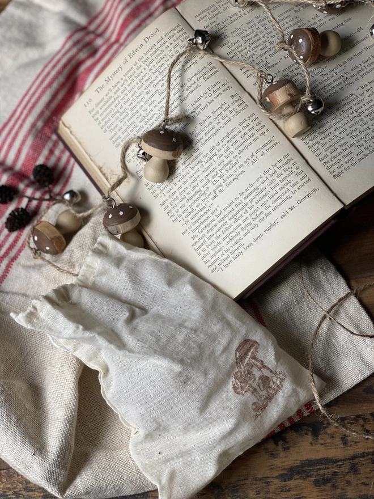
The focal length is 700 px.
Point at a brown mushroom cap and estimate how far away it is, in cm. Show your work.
Position in the image: (162, 143)
Endpoints: (141, 139), (182, 148)
Span in the image = sqrt((182 - 141)^2 + (148 - 139)^2) = 42 px
Physical span: about 2.9 cm
Distance from the camera = focal length * physical span / span in the image = 700 * 2.9 / 42 = 48.3 cm
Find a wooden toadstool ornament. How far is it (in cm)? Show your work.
Position in the image: (284, 106)
Endpoints: (273, 83), (301, 134)
Span in the image = sqrt((301 - 273)^2 + (134 - 83)^2) = 58 px
Physical span: about 3.9 cm
Distance from the camera = focal length * physical span / span in the image = 700 * 3.9 / 58 = 47.1 cm
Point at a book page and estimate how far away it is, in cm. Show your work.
Position in the image: (214, 166)
Endpoints: (114, 60), (284, 255)
Span in the image = sqrt((284 - 114)^2 + (255 - 60)^2) = 259 px
Physical span: about 18.3 cm
Distance from the camera = focal length * physical span / span in the image = 700 * 18.3 / 259 = 49.5 cm
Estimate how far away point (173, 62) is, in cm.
49.2
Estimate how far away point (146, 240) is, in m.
0.516
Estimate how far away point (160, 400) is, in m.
0.460
